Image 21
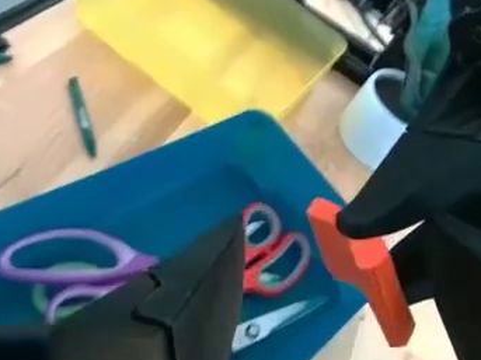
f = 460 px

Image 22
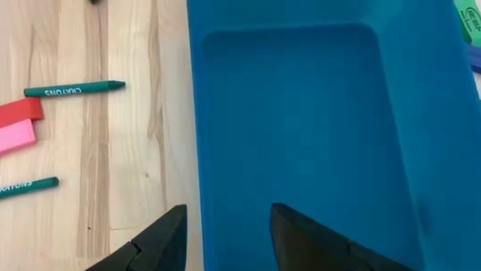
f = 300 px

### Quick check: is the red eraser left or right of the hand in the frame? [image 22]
left

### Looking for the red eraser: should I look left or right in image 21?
right

